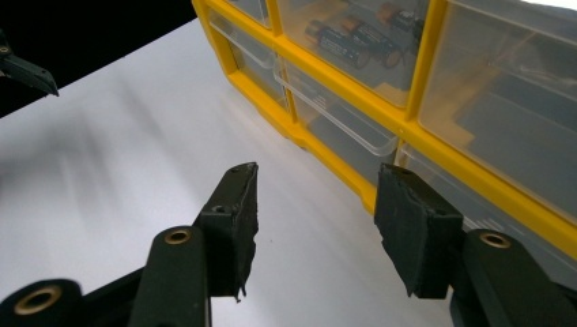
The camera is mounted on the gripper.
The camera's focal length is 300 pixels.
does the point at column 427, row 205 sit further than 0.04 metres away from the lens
yes
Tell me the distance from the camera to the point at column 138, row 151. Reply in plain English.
It's 0.351 metres away.
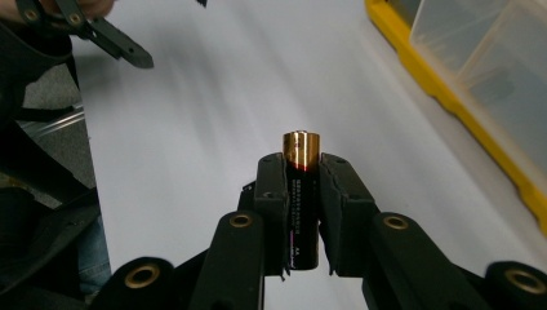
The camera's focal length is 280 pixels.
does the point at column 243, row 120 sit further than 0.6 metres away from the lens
no
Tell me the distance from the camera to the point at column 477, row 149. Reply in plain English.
It's 0.248 metres away.
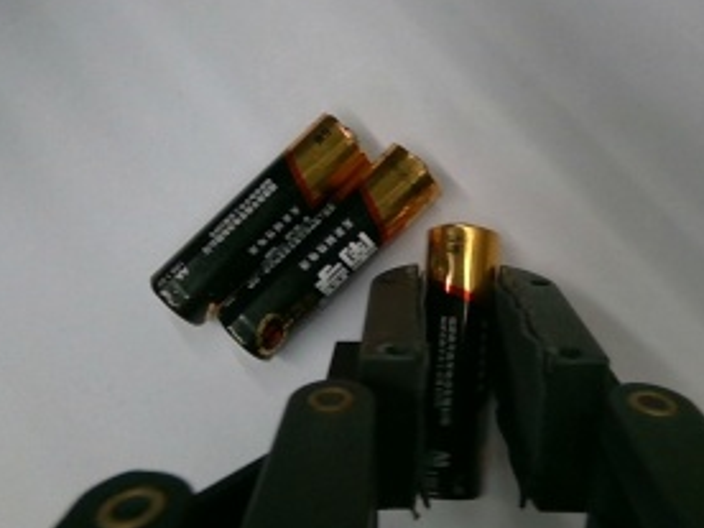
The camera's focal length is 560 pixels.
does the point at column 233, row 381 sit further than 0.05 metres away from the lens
yes
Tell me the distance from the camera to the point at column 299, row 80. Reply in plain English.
It's 0.131 metres away.
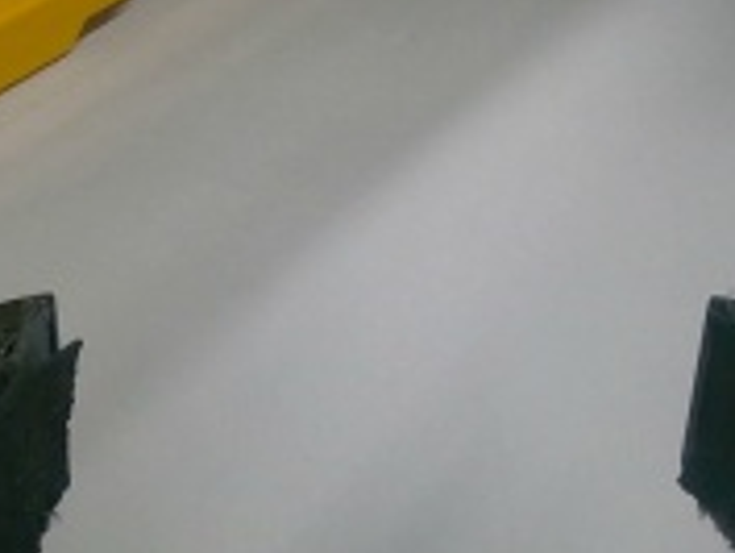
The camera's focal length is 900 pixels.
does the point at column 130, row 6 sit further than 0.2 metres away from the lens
yes
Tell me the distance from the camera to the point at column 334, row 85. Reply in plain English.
It's 0.295 metres away.
